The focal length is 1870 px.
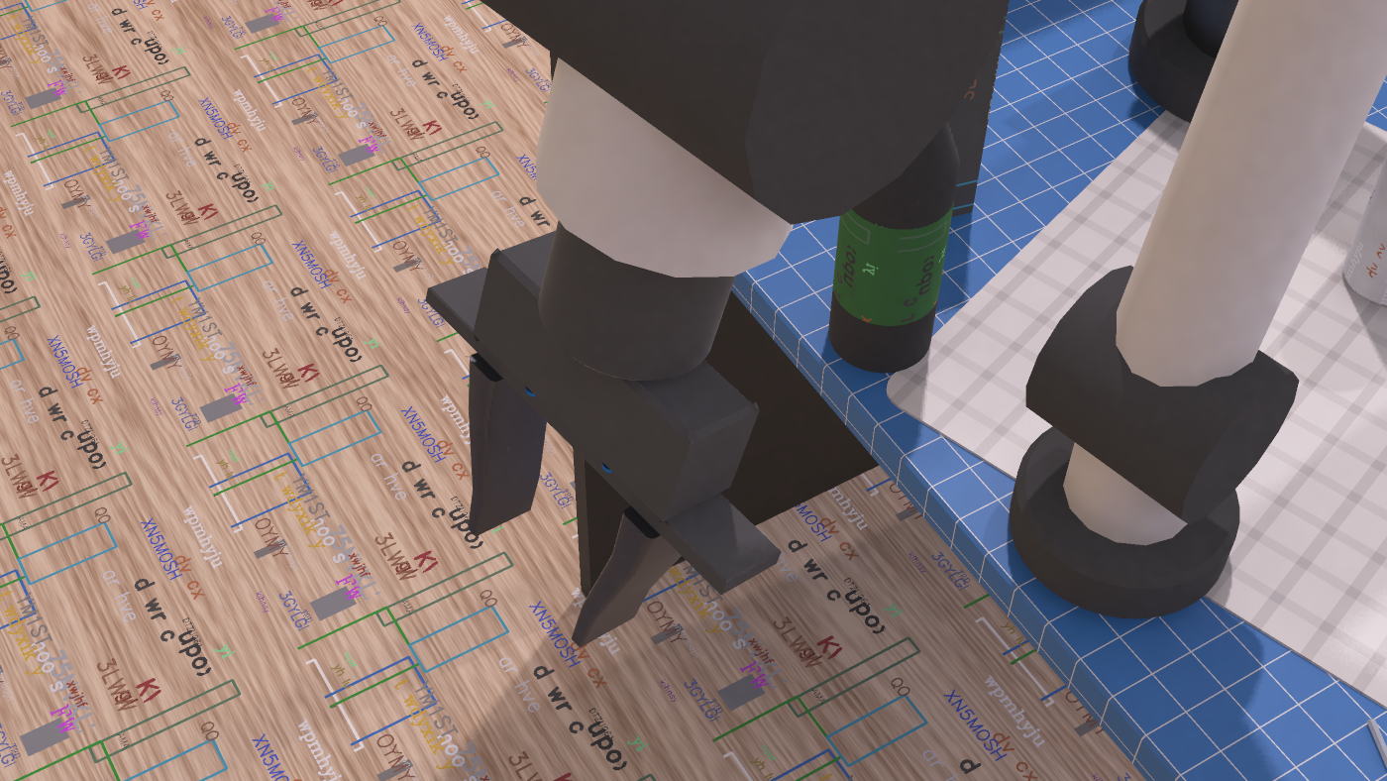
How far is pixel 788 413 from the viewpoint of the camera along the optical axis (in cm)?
165.5

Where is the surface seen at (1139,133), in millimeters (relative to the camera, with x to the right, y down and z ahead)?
(289, -167, 1209)

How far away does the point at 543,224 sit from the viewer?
2016mm

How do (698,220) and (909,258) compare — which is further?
(909,258)

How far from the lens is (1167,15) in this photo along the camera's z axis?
123.0 centimetres

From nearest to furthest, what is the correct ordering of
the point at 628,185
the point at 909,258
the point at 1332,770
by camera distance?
the point at 628,185 → the point at 1332,770 → the point at 909,258

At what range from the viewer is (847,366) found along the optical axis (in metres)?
1.076

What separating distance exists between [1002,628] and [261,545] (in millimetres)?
686

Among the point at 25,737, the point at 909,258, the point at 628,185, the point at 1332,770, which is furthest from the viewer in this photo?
the point at 25,737

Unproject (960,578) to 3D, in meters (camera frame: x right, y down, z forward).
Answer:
(0.246, 0.173, 1.722)

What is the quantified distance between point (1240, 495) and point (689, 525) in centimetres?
59.3

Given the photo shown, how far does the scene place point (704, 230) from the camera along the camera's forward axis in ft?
1.453

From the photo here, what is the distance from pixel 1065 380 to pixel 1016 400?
16.4 centimetres

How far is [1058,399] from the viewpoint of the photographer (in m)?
0.902

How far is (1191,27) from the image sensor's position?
1208 millimetres

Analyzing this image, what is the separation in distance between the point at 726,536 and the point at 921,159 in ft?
1.603

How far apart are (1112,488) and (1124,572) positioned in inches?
1.82

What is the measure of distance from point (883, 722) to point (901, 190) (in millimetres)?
768

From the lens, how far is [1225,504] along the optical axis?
3.176ft

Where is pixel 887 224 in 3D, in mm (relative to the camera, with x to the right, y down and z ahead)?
(102, -87, 982)

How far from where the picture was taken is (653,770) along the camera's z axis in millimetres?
1589

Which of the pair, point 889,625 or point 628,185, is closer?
point 628,185

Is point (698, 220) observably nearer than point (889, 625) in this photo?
Yes
